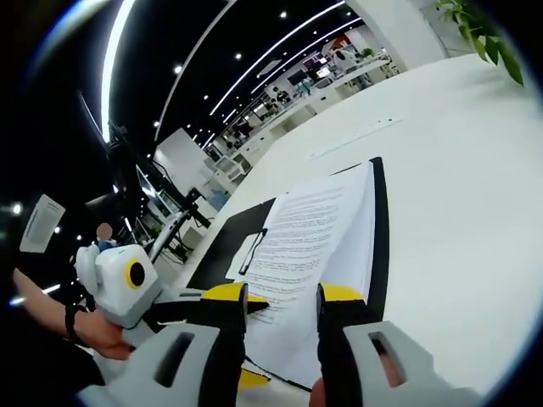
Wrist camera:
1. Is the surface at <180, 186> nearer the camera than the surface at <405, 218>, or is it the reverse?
The surface at <405, 218>.
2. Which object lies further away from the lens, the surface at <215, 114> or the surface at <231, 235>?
The surface at <215, 114>.
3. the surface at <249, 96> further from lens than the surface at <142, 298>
Yes.
